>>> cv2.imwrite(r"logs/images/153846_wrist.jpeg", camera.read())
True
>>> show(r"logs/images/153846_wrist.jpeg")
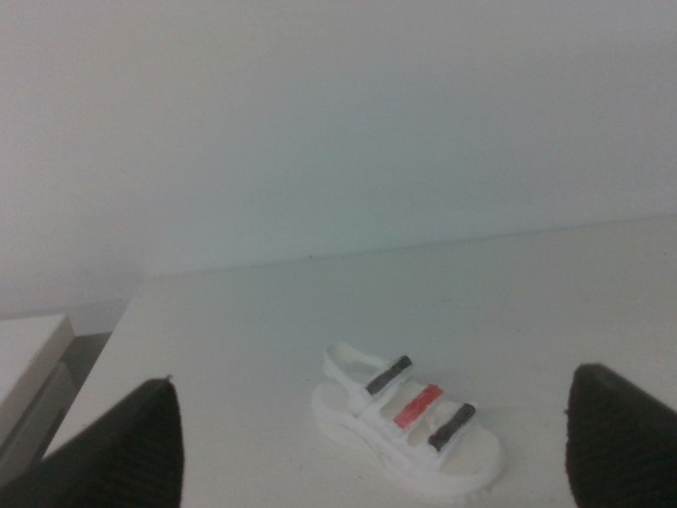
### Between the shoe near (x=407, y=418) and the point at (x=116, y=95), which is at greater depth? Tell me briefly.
The point at (x=116, y=95) is the farther one.

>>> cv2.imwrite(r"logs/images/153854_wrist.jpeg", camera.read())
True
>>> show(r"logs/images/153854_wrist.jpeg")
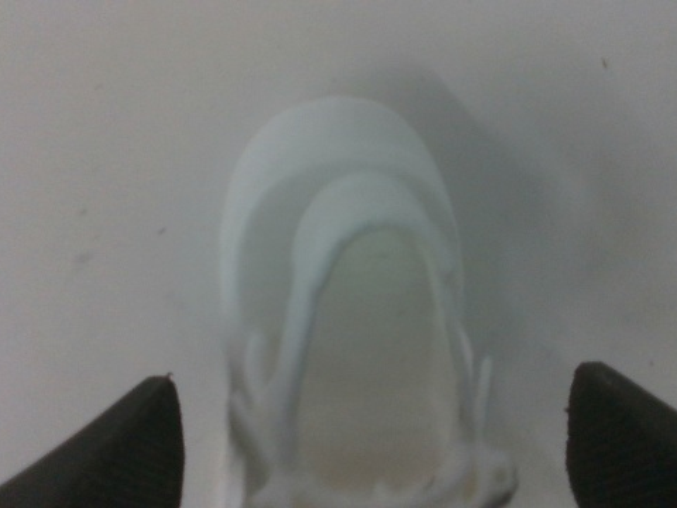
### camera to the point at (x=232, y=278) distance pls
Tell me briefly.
Approximately 5.4 inches.

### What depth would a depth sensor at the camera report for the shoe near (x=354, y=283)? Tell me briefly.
Somewhere near 5.3 inches.

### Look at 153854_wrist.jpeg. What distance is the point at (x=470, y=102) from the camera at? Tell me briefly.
5.3 inches.

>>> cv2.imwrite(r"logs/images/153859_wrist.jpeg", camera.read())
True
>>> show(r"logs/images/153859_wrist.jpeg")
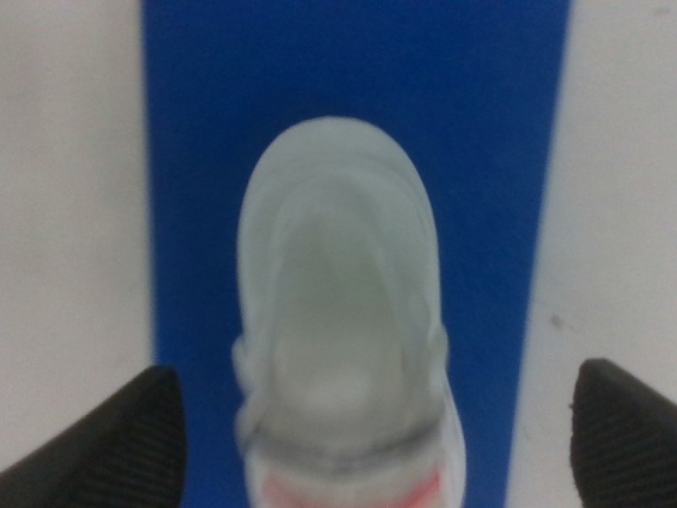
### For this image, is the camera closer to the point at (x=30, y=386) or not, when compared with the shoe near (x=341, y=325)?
No.

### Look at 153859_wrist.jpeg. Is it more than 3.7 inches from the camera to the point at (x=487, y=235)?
Yes.

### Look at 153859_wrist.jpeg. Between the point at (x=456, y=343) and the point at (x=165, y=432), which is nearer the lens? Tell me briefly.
The point at (x=165, y=432), I think.

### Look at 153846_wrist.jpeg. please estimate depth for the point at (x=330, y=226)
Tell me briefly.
It's about 25.2 inches away.

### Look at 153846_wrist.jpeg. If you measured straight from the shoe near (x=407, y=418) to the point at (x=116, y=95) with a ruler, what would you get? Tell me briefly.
It comes to 15.8 inches.

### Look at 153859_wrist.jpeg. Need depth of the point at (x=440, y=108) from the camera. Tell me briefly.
Its depth is about 6.2 inches.

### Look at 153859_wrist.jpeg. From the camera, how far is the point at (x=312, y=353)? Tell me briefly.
The point at (x=312, y=353) sits about 6.3 inches away.

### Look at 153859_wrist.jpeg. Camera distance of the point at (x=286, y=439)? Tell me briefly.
That's 6.5 inches.

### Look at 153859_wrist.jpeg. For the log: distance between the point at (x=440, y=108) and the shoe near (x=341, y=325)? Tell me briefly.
Around 2.3 inches, point to point.

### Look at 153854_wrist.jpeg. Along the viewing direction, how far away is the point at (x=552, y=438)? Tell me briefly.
The point at (x=552, y=438) sits about 6.0 inches away.

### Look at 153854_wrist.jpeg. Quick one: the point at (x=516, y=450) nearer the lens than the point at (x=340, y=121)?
No.

